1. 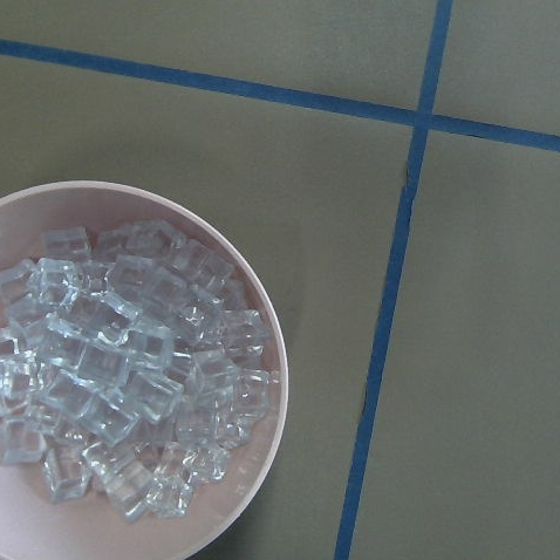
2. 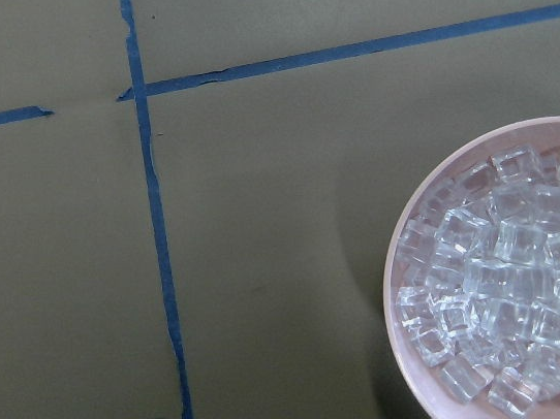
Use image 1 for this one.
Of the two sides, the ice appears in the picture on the left.
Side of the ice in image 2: right.
